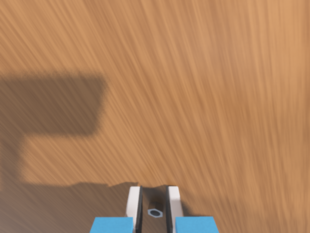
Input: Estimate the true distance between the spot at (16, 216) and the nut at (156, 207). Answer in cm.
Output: I'd say 16 cm.
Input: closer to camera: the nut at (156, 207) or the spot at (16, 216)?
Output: Closer: the nut at (156, 207)
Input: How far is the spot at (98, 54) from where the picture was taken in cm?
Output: About 8 cm.
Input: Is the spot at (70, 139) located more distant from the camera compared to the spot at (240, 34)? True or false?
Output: true
